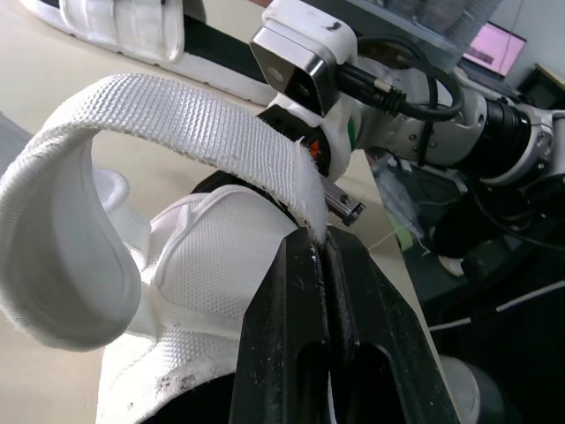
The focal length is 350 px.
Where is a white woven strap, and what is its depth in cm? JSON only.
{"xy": [142, 28], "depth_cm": 31.3}
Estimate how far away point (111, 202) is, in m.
0.133
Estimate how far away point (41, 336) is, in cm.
7.5
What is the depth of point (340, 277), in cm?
6.9
